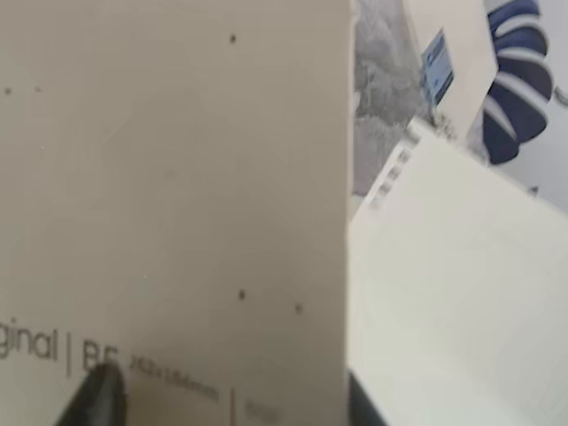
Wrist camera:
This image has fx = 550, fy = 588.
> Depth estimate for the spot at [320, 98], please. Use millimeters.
83 millimeters
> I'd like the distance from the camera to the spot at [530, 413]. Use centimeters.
28.0 centimeters
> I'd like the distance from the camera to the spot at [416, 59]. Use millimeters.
519 millimeters
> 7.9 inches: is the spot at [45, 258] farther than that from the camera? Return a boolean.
false
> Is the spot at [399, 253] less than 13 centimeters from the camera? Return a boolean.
false
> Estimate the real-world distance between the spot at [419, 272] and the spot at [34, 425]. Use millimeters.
214 millimeters
